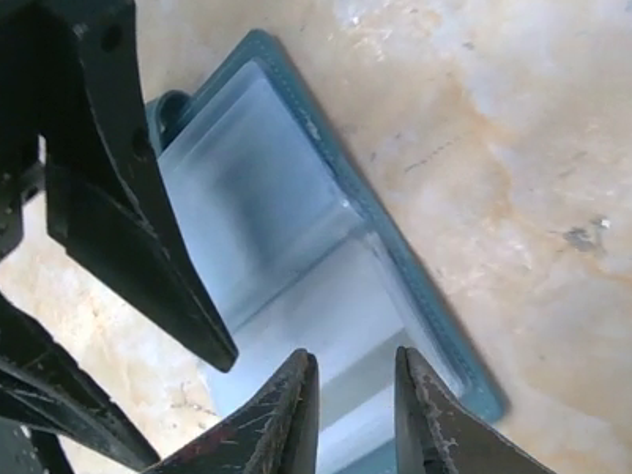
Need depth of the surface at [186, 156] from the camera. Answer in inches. The distance from the camera to the surface at [186, 156] is 10.3 inches.
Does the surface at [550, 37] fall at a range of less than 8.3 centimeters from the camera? No
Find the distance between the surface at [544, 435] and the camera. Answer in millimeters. Along the camera's viewing axis, the surface at [544, 435] is 201 millimeters out.
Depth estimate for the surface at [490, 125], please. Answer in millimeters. In this image, the depth of the surface at [490, 125] is roughly 206 millimeters.
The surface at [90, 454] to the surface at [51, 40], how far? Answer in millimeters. Between the surface at [90, 454] and the surface at [51, 40], the distance is 223 millimeters.
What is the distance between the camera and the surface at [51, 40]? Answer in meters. The surface at [51, 40] lies at roughly 0.167 meters from the camera.
